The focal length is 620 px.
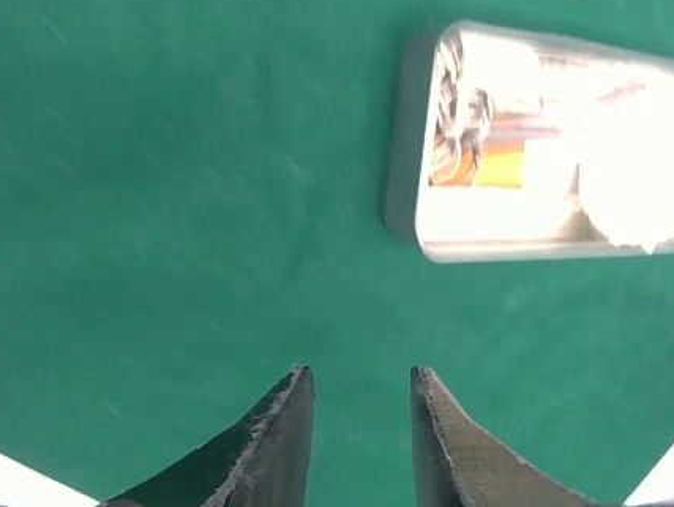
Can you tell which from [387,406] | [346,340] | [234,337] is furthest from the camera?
[387,406]

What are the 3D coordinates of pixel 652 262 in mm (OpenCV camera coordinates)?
(189, 6, 351)

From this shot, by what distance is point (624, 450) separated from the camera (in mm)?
402

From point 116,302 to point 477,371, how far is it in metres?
0.182

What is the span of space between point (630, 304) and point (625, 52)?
148mm

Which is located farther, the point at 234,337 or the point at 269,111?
the point at 234,337

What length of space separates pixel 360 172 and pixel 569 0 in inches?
4.91

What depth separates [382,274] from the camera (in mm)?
273

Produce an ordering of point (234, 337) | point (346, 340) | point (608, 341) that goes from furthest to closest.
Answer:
point (608, 341)
point (346, 340)
point (234, 337)

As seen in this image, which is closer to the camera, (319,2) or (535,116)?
(319,2)

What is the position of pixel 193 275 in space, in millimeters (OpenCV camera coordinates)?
(-53, 8, 237)

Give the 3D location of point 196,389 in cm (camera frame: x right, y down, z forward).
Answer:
(-5.6, 5.5, 25.2)

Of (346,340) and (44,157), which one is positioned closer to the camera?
(44,157)

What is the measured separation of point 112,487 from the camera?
251mm

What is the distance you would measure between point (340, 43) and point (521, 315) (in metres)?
0.170

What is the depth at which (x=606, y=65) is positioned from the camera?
28.7 centimetres

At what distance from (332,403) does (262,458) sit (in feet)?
0.646

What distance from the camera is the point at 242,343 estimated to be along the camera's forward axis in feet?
0.835

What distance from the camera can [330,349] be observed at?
0.898ft

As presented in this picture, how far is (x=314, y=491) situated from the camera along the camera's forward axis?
296 mm

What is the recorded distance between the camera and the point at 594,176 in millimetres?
302

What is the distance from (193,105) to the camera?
0.716 feet

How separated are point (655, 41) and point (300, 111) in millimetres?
193
